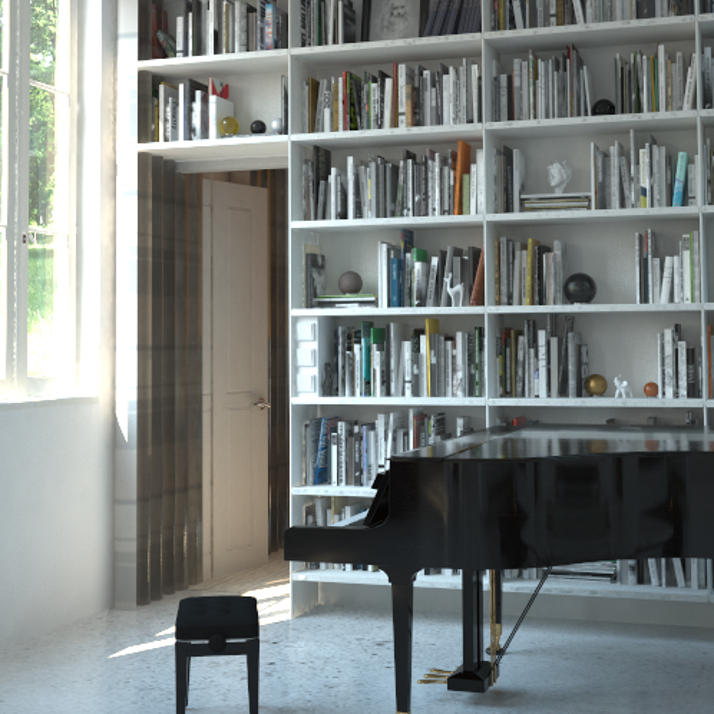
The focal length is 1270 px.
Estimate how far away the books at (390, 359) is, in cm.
536.2
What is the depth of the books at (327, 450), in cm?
543.9
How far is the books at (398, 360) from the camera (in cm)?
536.8
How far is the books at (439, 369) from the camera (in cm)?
530.4
